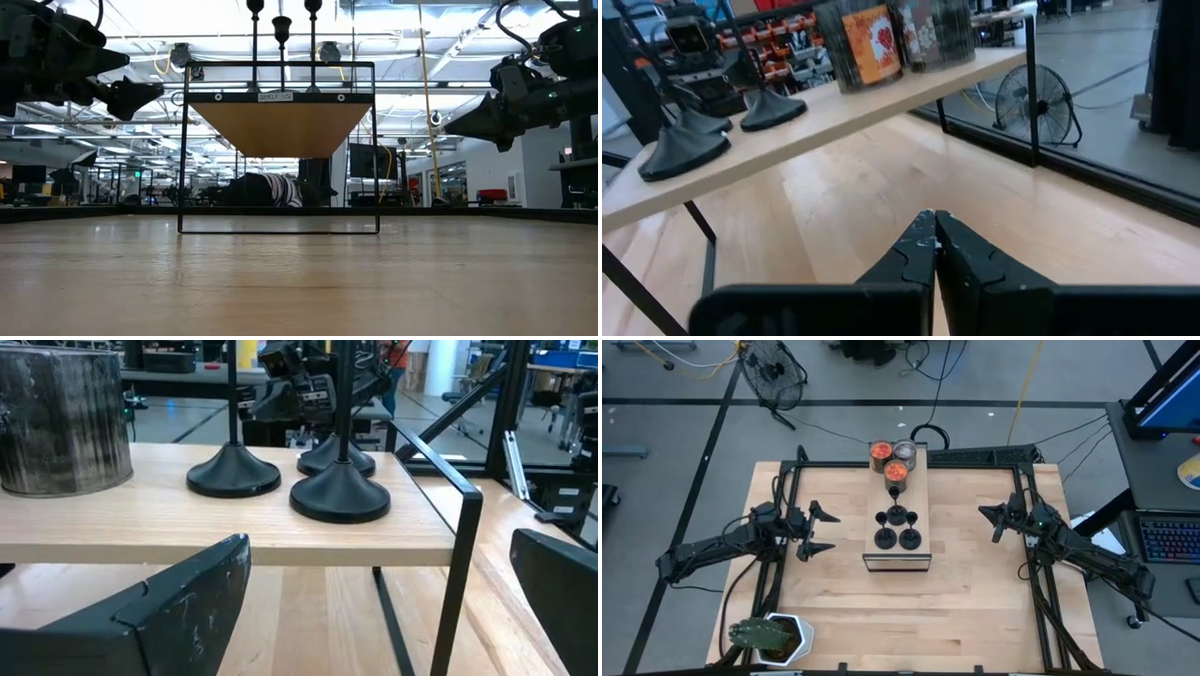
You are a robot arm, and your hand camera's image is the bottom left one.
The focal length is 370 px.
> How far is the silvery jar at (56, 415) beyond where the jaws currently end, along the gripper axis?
0.119 m
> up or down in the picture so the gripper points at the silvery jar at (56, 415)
Up
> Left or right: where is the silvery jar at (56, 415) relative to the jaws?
Left
